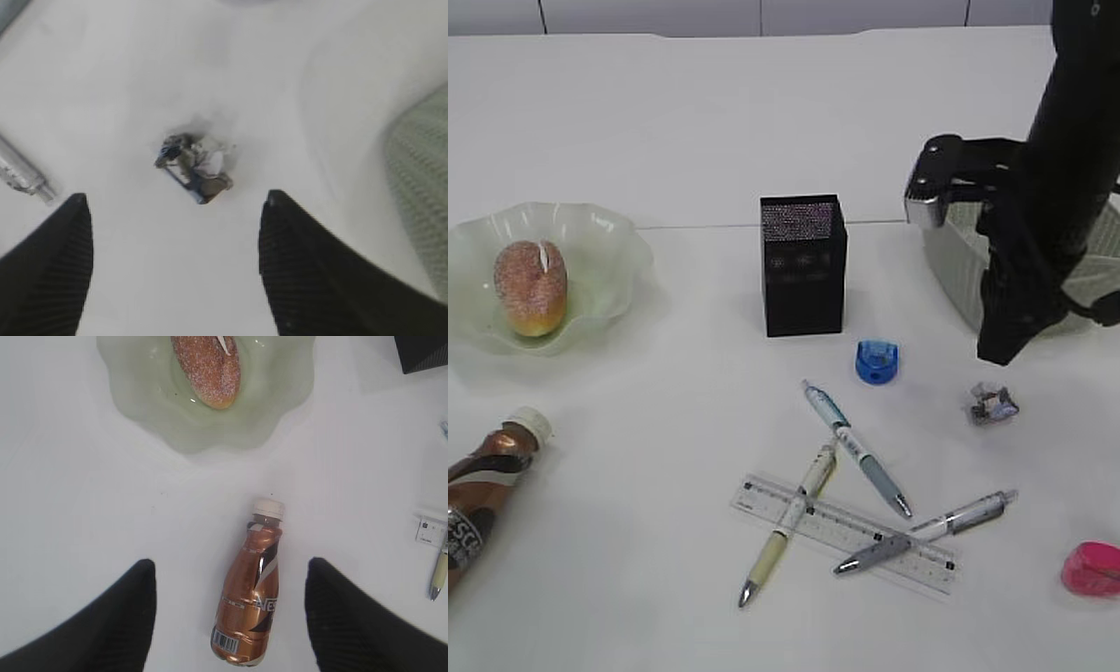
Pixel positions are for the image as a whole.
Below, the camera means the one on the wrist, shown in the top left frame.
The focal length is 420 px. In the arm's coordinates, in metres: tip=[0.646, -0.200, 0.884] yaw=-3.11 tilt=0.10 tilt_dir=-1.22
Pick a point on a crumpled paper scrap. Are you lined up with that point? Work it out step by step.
Crumpled paper scrap: pixel (195, 164)
Spot straight below the gripper: (176, 106)
Gap right in the image ≈ 0.009 m
Gap up in the image ≈ -0.022 m
Image right, in the arm's axes = (cos(yaw), sin(yaw)) = (cos(-3.11), sin(-3.11)) = (-1.000, -0.032)
Image up, in the arm's axes = (-sin(yaw), cos(yaw)) = (0.032, -1.000)
Move = gap right × image right + gap up × image up = 0.009 × (-1.000, -0.032) + (-0.022) × (0.032, -1.000) = (-0.010, 0.022) m
Target = tip + move = (0.646, -0.200) + (-0.010, 0.022) = (0.636, -0.178) m
Length of the move = √((-0.010)² + 0.022²) = 0.024 m
Lined up (within 0.02 m)? 0.024 ≥ 0.02, so no
